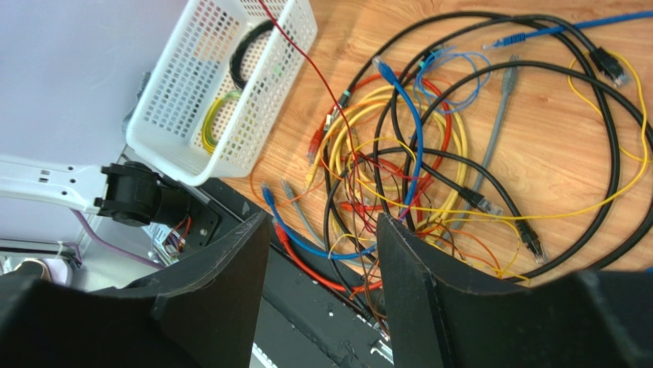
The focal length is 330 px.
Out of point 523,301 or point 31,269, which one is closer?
point 523,301

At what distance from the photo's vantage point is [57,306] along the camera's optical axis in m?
0.037

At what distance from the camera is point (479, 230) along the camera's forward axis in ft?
1.113

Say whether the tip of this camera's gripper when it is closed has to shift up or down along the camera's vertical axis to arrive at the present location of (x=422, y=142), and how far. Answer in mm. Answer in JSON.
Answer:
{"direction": "up", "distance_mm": 62}

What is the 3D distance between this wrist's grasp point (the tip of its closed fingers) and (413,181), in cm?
23.4

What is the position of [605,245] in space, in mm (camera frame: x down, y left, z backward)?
(55, -248, -284)

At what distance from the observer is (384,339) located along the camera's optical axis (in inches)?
14.11

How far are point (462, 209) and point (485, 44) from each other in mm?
184

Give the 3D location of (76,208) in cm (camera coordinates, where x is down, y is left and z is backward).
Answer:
(3.5, 33.5, -44.4)

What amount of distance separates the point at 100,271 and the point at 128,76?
0.425 meters

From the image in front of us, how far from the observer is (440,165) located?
1.239 ft

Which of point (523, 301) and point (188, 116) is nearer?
point (523, 301)

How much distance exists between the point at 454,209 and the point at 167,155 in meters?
0.439

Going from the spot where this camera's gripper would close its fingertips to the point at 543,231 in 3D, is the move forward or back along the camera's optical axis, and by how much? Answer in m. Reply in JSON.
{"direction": "forward", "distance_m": 0.161}

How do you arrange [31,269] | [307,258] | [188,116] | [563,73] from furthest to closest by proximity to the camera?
[31,269]
[188,116]
[307,258]
[563,73]

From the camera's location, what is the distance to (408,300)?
90 millimetres

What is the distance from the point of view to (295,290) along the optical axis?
1.419ft

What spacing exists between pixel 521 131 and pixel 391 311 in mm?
311

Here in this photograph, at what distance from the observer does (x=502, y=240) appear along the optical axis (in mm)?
326

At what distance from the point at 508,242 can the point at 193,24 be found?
60.3 cm

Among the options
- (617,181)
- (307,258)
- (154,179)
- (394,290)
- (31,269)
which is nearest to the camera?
(394,290)

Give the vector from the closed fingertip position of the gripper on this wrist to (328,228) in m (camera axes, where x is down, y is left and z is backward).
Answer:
(0.042, -0.008, -0.283)

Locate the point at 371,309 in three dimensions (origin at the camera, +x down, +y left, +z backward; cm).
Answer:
(14.4, -5.6, -37.3)

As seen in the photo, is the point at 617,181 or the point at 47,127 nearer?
the point at 617,181

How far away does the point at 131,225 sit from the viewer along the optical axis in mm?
508

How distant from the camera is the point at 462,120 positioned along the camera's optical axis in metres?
0.378

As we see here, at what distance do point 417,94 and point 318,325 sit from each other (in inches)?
12.22
